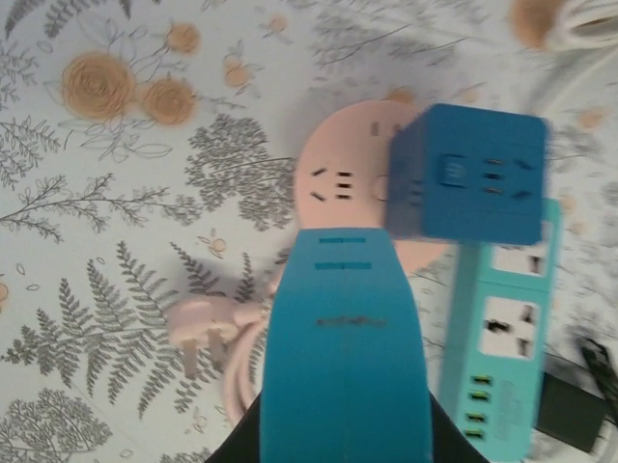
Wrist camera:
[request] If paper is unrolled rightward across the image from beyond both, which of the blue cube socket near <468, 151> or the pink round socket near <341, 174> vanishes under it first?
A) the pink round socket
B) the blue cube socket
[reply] A)
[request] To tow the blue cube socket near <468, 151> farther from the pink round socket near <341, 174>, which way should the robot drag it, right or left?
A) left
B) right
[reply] B)
